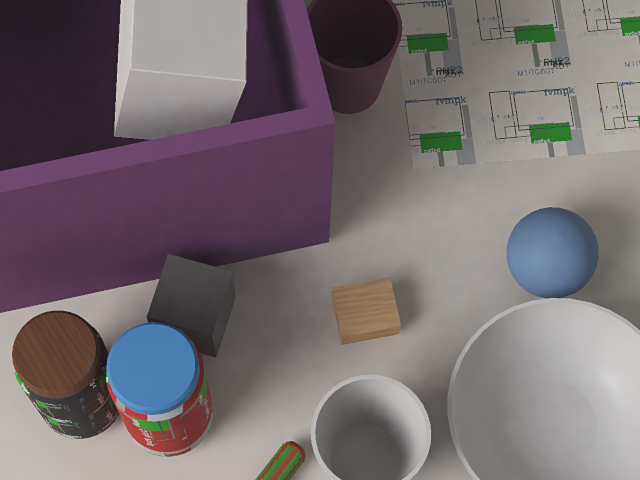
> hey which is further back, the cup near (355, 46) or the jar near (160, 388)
The cup.
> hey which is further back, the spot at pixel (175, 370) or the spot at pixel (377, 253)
The spot at pixel (377, 253).
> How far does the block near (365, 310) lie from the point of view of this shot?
1.108 metres.
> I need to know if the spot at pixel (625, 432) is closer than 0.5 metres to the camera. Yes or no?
No.
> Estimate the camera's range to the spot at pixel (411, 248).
1.147 metres.
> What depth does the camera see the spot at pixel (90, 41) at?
1.199 metres.
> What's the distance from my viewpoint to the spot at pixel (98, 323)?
1.124 metres.
